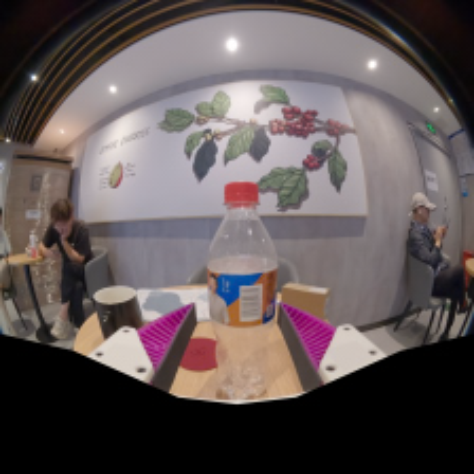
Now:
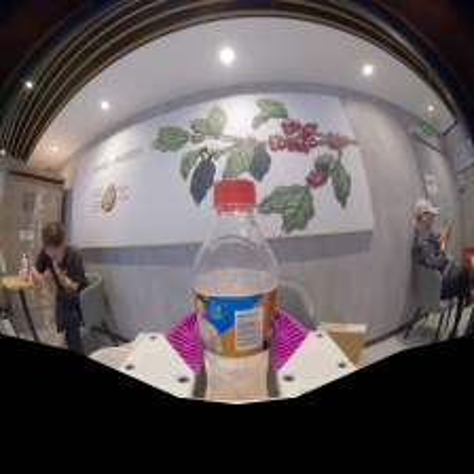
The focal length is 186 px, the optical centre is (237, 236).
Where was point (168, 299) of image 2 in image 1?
[168, 270]
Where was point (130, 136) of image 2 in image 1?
[137, 117]
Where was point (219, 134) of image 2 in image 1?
[222, 117]
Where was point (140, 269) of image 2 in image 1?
[144, 242]
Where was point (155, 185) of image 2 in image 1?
[160, 163]
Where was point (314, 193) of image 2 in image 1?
[309, 176]
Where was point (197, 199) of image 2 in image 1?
[199, 176]
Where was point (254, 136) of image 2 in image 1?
[256, 120]
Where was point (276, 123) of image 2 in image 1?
[277, 109]
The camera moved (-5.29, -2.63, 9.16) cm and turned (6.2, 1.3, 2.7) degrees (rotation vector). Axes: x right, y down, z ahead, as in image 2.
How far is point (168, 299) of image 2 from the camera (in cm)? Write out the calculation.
In image 1: (168, 270)
Lens distortion: too large to triangulate
Depth: about 136.6 cm
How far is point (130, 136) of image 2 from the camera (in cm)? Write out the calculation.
In image 1: (137, 117)
Lens distortion: too large to triangulate
Depth: about 137.5 cm
